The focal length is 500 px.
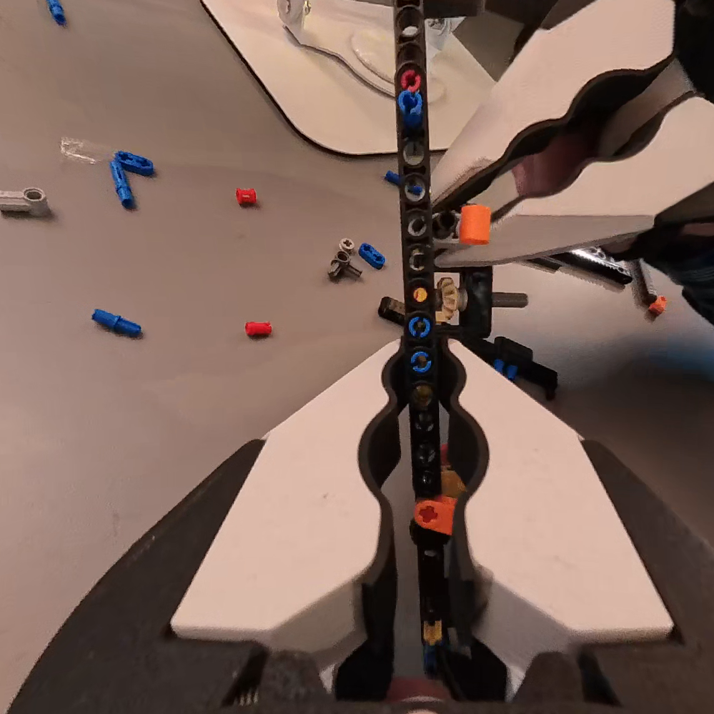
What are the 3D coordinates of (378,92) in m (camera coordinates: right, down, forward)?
(0.022, -0.181, 0.366)

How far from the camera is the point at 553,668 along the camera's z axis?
0.053m

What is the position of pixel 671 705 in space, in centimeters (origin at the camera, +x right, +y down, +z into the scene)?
(3.5, 3.9, 4.8)

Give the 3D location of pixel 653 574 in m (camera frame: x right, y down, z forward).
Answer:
(0.042, 0.030, 0.062)

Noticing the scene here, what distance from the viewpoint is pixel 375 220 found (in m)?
0.293

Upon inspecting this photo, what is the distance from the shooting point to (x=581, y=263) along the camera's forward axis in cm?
33.4

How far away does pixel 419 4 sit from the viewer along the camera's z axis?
0.415 ft

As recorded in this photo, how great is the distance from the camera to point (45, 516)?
0.538 feet

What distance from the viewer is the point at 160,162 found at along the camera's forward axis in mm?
265

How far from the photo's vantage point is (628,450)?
0.253 metres

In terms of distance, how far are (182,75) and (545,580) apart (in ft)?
1.078

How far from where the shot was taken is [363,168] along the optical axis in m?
0.318

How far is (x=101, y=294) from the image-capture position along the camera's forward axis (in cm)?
21.4
